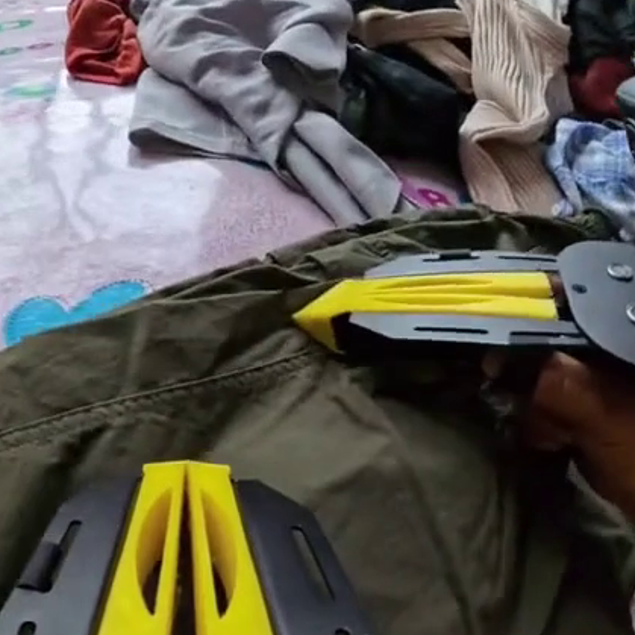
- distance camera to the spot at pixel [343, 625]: 7 cm
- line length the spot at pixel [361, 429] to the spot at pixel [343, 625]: 13 cm
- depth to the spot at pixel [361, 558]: 17 cm
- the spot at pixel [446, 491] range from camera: 20 cm
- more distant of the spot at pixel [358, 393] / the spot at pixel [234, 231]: the spot at pixel [234, 231]
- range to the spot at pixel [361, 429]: 20 cm
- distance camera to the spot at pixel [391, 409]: 21 cm
